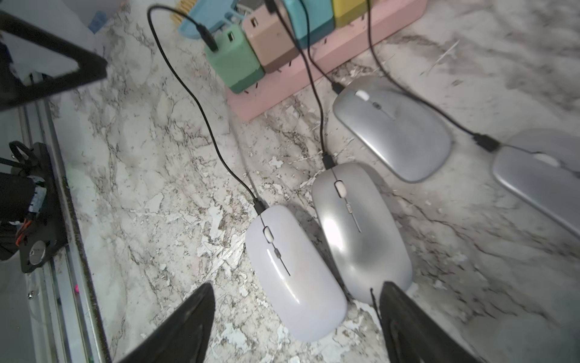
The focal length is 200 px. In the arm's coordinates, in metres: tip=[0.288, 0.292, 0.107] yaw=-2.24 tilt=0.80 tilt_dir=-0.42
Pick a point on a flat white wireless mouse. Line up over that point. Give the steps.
Flat white wireless mouse: pixel (294, 273)
Going straight down, the gripper lands at: (315, 276)
Error right in the picture: about -0.015 m
Error up in the picture: about 0.002 m
Picture right, in the arm's axes = (cos(yaw), sin(yaw)) = (cos(-2.24), sin(-2.24)) = (-0.620, -0.784)
Picture up, in the arm's axes = (-sin(yaw), cos(yaw)) = (0.784, -0.620)
Move = error right * picture right + error up * picture up = -0.015 * (-0.620, -0.784) + 0.002 * (0.784, -0.620) = (0.011, 0.011) m
Goal = tip + move = (0.288, 0.292) + (0.011, 0.011) = (0.299, 0.303) m
Length of the move = sqrt(0.011^2 + 0.011^2) = 0.016 m
Lined up already (within 0.02 m)? 0.016 < 0.02, so yes
